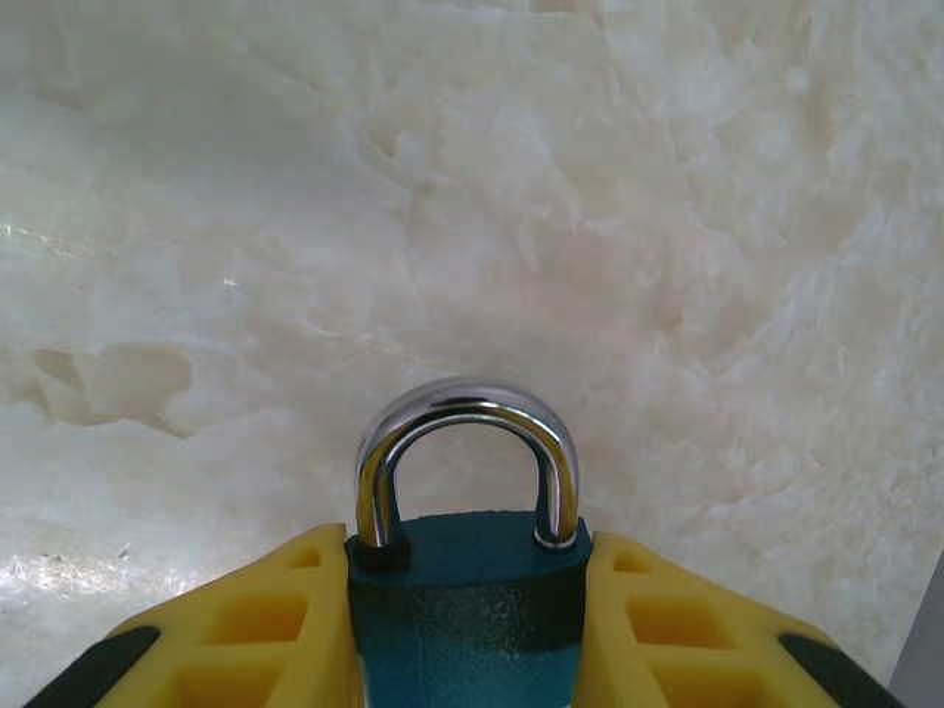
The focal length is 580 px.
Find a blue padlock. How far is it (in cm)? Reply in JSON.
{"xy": [466, 601], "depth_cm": 7.7}
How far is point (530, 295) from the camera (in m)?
0.227
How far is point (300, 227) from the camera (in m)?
0.181
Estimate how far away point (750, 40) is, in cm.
25.2
